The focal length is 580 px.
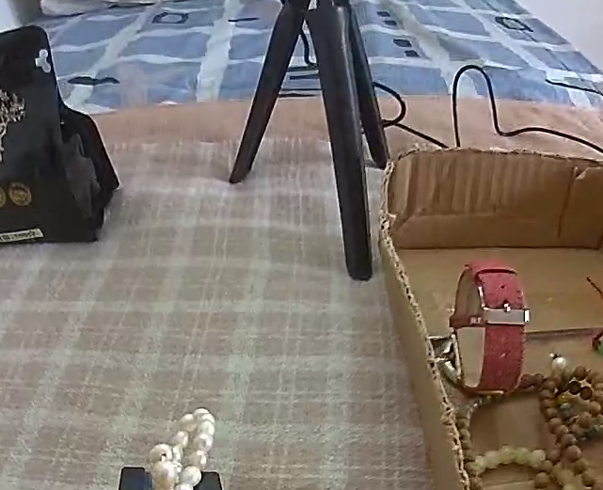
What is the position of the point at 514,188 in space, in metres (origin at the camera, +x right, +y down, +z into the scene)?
(0.129, -0.037, 0.333)

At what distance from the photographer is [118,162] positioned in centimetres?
44.7

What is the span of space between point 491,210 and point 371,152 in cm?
12.9

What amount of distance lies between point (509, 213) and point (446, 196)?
0.145 feet

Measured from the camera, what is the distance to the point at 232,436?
242 mm

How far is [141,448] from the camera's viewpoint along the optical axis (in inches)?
9.23

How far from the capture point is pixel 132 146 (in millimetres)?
469

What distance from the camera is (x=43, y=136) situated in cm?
32.1

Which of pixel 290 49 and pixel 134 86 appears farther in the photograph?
pixel 134 86

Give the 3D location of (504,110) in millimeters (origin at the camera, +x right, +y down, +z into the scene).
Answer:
(202, -133, 532)

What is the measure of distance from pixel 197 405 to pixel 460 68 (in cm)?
57.4

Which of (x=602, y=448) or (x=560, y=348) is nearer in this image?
(x=602, y=448)

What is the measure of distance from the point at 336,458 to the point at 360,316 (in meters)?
0.090

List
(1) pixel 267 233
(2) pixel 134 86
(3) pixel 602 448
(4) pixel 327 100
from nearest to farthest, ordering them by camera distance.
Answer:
(3) pixel 602 448
(4) pixel 327 100
(1) pixel 267 233
(2) pixel 134 86

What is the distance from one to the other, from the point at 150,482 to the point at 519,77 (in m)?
0.681

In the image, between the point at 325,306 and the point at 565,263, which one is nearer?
the point at 325,306

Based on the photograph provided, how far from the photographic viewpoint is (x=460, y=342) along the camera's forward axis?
0.267 meters

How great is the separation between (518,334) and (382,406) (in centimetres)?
7.3

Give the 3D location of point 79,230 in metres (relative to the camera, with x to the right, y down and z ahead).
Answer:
(-0.144, -0.011, 0.360)

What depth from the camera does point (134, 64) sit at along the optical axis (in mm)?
687

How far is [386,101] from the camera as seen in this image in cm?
53.8

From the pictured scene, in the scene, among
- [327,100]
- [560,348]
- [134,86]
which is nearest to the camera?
[560,348]

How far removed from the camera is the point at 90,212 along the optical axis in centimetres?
36.4
